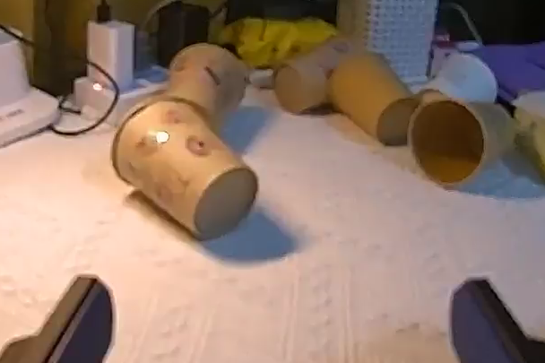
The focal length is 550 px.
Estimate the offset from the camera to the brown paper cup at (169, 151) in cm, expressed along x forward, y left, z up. (33.5, 6.7, -0.2)
